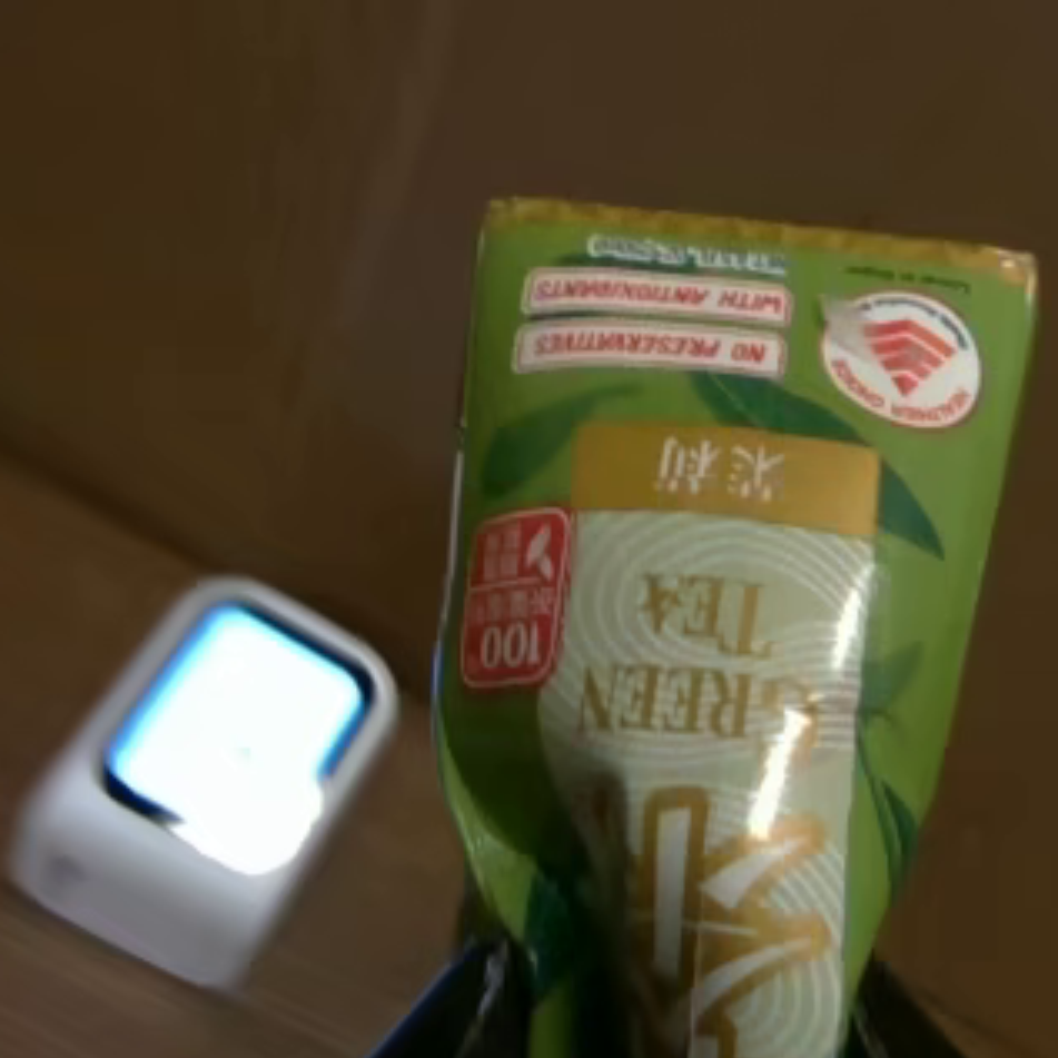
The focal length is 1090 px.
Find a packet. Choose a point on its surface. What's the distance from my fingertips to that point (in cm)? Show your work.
Where the fingertips would meet: pixel (664, 994), depth ≈ 9.5 cm
Packet: pixel (739, 388), depth ≈ 8.1 cm
Ahead = object depth − fingertip depth = 8.1 − 9.5 = -1.4 cm
Right of the fingertips ≈ 0.6 cm
Down from the fingertips ≈ -5.0 cm
Distance = √(ahead² + right² + down²) = √((-1.4)² + 0.6² + (-5.0)²) = 5.2 cm
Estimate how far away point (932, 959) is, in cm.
52.8
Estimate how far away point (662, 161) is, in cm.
31.8
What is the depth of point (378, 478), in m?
0.444
